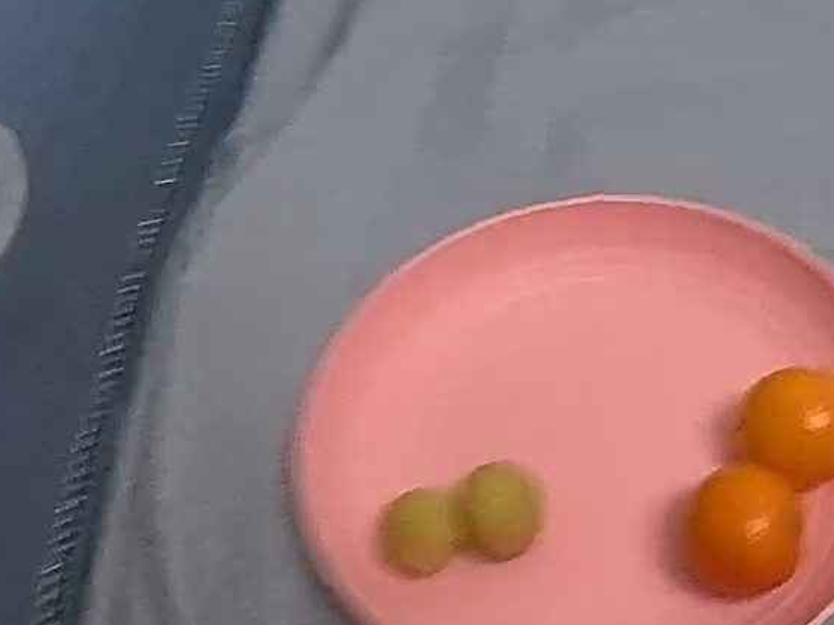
> Does the width of the small orange fruit located at (743, 516) exceed 1 centimeter?
yes
> Work out whether the pink plate or the small orange fruit located at (743, 516) is the more distant one.
pink plate
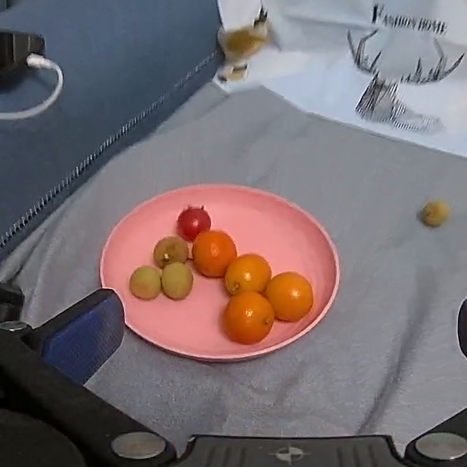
> Does the width of the pink plate exceed 39 centimeters?
no
> Work out whether the grey sheet located at (383, 365) or the pink plate is the more distant one.
pink plate
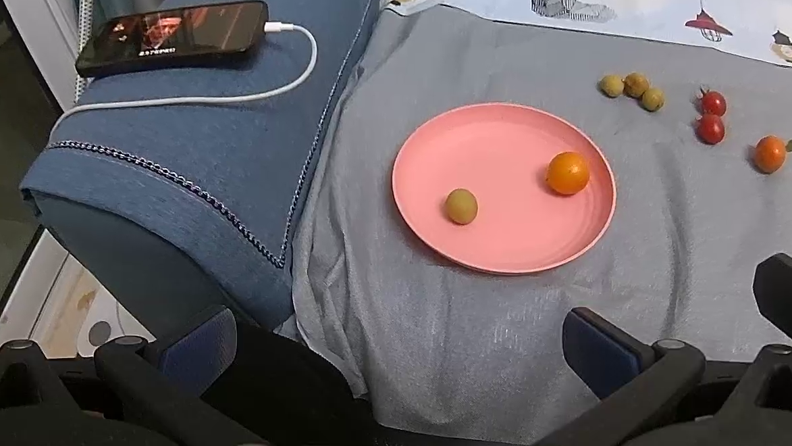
> Does the width of the orange located at (568, 172) exceed 5.6 centimeters?
no
> Work out whether the orange located at (568, 172) or the blue cushion located at (219, 181) is the more distant one.
orange
